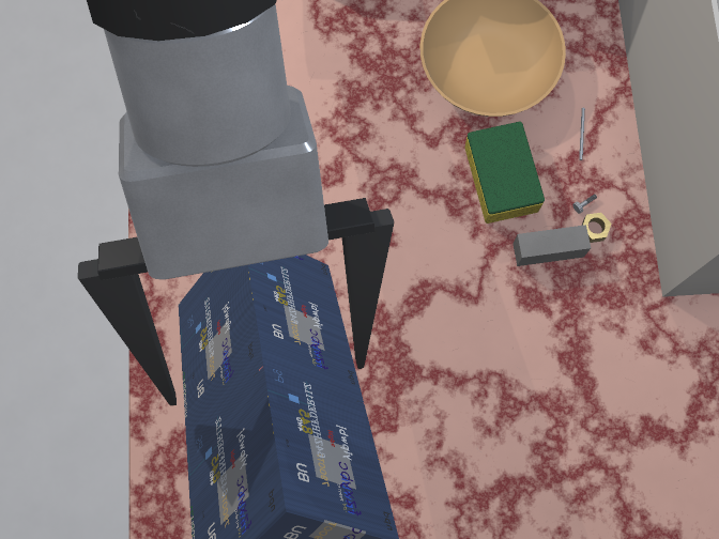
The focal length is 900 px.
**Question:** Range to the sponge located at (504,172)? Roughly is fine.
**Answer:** 34 in.

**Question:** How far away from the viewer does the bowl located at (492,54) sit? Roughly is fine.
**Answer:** 37 in.

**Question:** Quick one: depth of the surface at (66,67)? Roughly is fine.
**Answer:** 70 in.

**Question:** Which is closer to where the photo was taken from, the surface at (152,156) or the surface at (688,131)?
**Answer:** The surface at (152,156).

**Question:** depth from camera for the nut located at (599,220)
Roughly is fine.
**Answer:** 35 in.

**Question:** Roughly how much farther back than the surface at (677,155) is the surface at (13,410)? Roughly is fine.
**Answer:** 31 in.

